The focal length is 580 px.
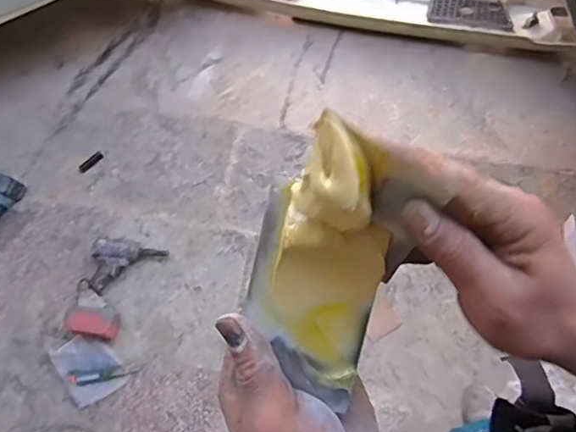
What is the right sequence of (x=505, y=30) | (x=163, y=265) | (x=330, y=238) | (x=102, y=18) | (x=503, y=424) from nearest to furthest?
(x=330, y=238), (x=503, y=424), (x=163, y=265), (x=505, y=30), (x=102, y=18)

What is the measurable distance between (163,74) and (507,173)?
1.075 metres

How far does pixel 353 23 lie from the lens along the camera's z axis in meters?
1.886

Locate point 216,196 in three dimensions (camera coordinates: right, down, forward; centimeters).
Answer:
(-19.9, -5.6, 166.4)

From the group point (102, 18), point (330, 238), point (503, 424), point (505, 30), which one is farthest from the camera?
point (102, 18)

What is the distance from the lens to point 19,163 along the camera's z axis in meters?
1.775

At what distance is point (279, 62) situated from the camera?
183.7cm

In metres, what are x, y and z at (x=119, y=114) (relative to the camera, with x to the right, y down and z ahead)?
(-0.504, -0.303, 1.794)

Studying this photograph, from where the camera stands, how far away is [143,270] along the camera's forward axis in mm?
1582

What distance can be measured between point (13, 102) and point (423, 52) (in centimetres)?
125.2

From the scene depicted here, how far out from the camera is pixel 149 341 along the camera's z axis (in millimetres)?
1529

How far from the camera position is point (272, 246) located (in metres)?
0.343

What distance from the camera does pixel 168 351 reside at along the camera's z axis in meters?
1.526

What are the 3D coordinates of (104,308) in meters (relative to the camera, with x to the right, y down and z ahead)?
(-0.478, 0.244, 1.564)

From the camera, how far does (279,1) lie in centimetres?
195.0

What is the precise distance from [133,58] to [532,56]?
1.234 meters

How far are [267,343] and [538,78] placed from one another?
1.692m

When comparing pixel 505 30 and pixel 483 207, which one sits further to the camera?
pixel 505 30

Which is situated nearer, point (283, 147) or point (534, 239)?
point (534, 239)

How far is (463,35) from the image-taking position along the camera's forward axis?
180.7cm

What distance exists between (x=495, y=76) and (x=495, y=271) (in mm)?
1653

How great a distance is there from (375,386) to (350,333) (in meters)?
1.225

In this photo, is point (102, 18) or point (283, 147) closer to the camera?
point (283, 147)
